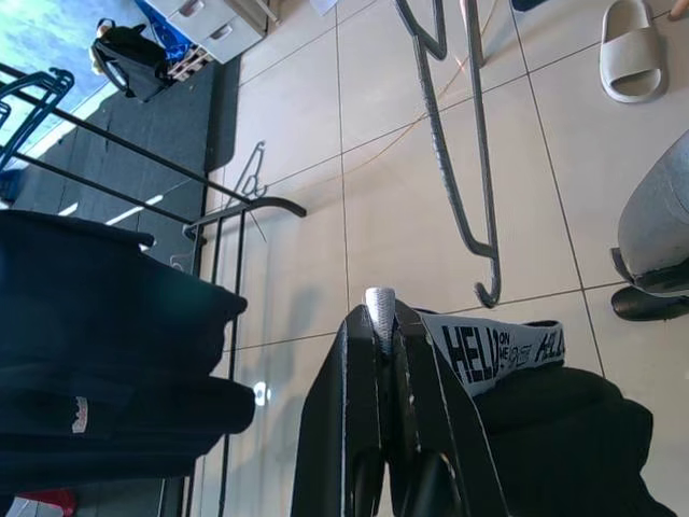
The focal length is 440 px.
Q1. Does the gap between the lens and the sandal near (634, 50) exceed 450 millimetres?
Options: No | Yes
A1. Yes

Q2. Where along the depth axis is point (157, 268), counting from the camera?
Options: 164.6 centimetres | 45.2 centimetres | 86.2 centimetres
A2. 86.2 centimetres

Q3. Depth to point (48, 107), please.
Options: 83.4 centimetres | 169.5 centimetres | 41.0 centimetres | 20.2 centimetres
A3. 83.4 centimetres

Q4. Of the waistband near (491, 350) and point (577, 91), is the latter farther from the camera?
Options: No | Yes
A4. Yes

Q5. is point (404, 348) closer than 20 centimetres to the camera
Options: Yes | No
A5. Yes

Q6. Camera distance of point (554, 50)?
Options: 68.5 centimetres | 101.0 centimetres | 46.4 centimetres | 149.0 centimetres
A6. 101.0 centimetres

